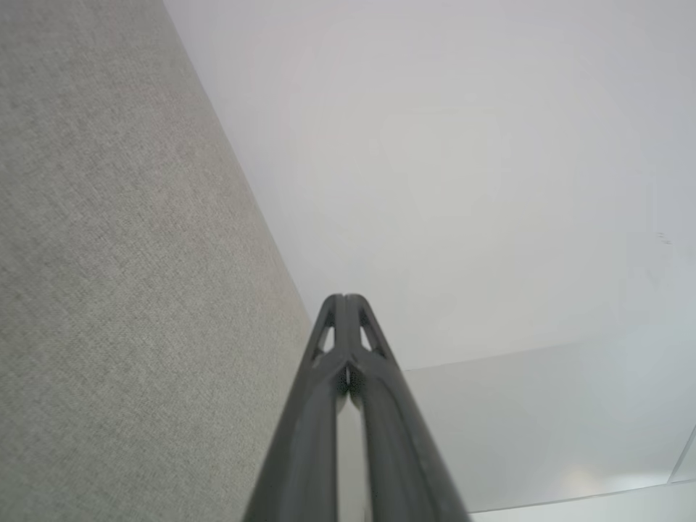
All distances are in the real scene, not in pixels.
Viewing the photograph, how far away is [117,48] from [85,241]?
141 mm

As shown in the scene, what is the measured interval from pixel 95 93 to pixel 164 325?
0.139 metres

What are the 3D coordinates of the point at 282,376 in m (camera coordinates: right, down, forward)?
(-0.063, 0.110, 0.342)

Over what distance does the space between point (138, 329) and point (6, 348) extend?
6.1 centimetres

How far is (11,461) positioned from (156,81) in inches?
9.64

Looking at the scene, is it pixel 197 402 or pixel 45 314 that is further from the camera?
pixel 197 402

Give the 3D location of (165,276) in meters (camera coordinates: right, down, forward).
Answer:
(-0.111, 0.009, 0.215)

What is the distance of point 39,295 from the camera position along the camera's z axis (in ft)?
0.475

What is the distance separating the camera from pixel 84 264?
167 millimetres

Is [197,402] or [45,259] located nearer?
[45,259]

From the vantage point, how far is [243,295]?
0.300 m

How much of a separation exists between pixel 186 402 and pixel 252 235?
17.2cm

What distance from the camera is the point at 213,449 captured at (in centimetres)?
22.9

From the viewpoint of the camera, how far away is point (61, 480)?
0.142 metres

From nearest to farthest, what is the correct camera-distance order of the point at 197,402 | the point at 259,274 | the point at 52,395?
the point at 52,395
the point at 197,402
the point at 259,274

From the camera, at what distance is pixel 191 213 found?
255 millimetres

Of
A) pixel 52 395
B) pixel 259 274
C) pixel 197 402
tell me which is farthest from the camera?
pixel 259 274

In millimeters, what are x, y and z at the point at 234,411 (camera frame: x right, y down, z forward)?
(-82, 108, 258)

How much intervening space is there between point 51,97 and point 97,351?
127 mm

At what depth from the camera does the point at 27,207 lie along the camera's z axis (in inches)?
5.79

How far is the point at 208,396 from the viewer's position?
0.761 ft

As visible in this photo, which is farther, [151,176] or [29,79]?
[151,176]

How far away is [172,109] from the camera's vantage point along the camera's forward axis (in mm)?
266
